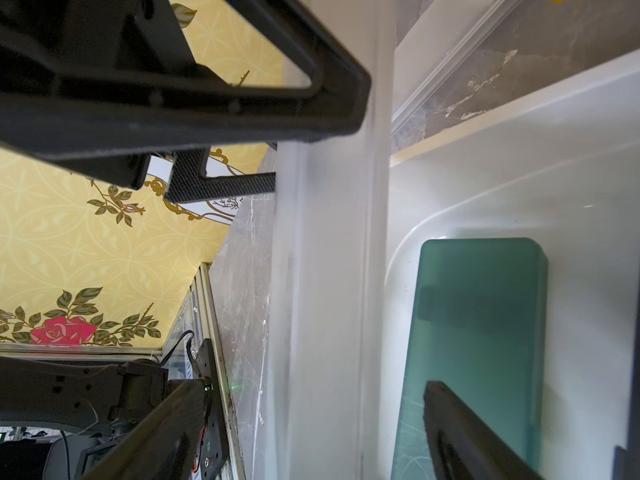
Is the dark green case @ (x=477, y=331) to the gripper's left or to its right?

right

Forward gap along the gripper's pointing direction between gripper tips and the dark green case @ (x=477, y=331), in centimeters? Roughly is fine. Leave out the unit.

6

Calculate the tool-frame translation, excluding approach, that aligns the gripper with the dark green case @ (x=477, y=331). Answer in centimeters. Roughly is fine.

10 right and 3 down

